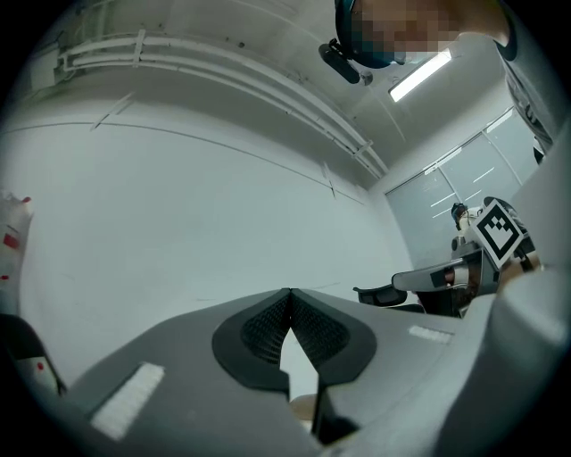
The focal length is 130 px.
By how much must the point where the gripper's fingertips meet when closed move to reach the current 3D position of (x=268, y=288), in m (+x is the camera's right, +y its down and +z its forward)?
(-0.105, 0.295, 0.595)

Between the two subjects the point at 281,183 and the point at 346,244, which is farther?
the point at 346,244

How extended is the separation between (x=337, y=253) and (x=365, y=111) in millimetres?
2547

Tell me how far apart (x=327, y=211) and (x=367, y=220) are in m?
1.00

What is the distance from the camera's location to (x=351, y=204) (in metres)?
1.73

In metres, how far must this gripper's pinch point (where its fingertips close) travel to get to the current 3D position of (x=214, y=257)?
0.63

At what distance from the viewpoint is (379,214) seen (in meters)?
2.21

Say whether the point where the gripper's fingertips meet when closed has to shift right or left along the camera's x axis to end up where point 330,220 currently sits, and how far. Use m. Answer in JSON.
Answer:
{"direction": "right", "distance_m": 0.428}

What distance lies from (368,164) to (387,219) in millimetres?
1023

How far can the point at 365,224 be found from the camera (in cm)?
178.6

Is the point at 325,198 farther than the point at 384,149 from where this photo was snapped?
No

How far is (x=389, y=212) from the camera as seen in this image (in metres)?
2.07

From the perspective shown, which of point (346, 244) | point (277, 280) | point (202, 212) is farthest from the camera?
point (346, 244)

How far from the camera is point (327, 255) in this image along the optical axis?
1078 millimetres

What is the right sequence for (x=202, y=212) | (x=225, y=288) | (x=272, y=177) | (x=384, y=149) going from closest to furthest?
1. (x=225, y=288)
2. (x=202, y=212)
3. (x=272, y=177)
4. (x=384, y=149)

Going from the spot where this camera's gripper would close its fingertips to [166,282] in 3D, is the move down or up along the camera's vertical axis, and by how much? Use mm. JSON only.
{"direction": "down", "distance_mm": 191}

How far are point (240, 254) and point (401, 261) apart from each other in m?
2.47

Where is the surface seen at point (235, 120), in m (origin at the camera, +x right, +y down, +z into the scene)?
(-0.515, -1.059, 1.103)

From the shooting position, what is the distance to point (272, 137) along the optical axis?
1.33m

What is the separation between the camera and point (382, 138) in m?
2.09

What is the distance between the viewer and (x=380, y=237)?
77.93 inches

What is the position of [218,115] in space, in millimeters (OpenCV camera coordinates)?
(-660, -1071, 1002)

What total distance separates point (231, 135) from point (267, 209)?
768mm

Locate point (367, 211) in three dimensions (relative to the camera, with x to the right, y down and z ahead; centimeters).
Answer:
(134.1, -25.0, 203.7)

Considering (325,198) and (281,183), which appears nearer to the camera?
(281,183)

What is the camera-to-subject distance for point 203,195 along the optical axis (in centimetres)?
68.9

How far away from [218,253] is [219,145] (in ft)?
2.71
